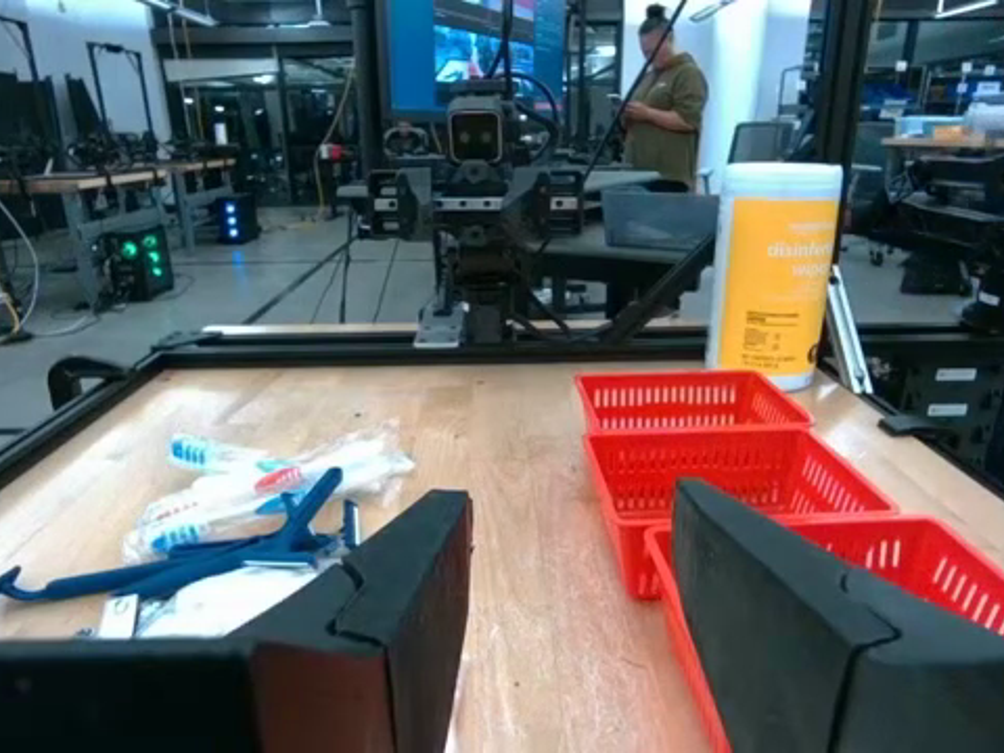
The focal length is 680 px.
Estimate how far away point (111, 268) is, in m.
3.79
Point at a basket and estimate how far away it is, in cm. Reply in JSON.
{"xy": [647, 400], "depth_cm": 54.9}
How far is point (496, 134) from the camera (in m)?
0.57
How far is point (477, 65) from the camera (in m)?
1.22
